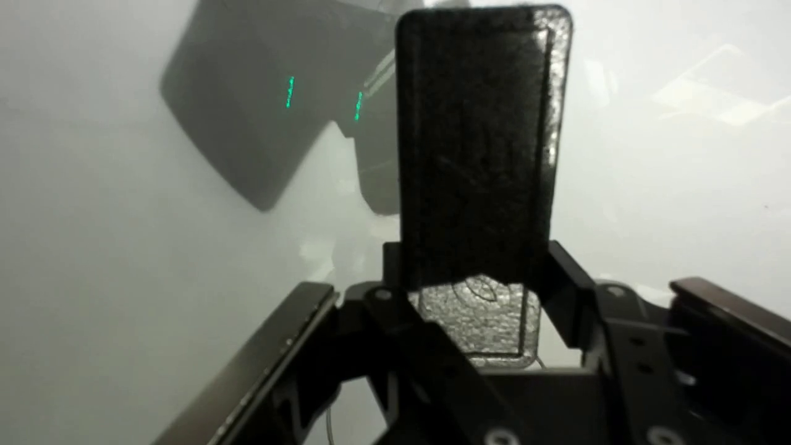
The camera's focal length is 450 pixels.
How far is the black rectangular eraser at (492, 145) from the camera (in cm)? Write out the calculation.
Physical size ≈ 4.7 cm
Edge pixels: (398, 148), (557, 144)
Size in the image = sqrt((557 - 398)^2 + (148 - 144)^2) = 159 px
Depth = focal length * physical size / size in the image = 450 * 4.7 / 159 = 13.3 cm
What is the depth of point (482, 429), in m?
0.071
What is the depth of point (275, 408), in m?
0.087
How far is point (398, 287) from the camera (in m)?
0.127
